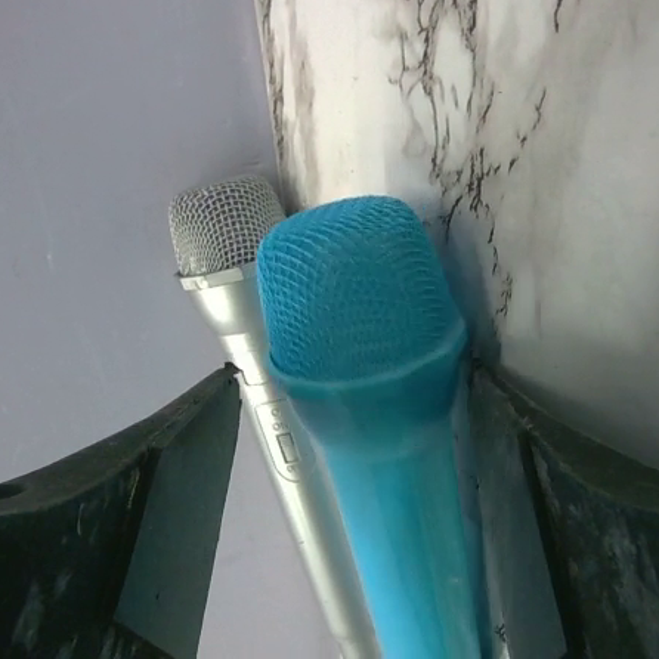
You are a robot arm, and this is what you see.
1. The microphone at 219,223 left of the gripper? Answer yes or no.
Yes.
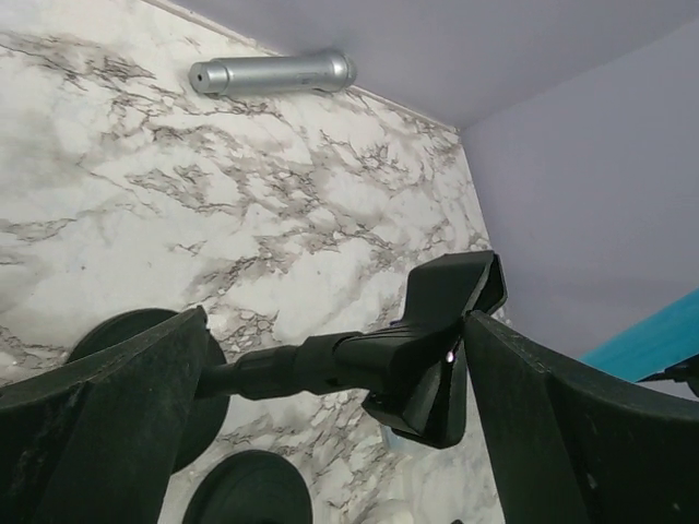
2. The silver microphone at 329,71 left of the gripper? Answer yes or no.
Yes.
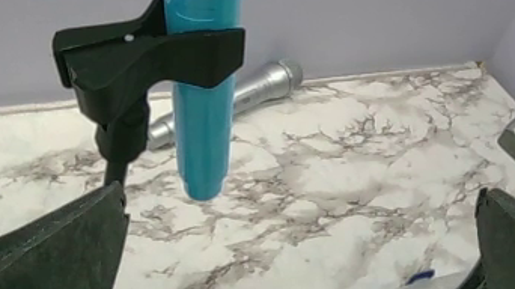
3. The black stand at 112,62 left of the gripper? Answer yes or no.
Yes.
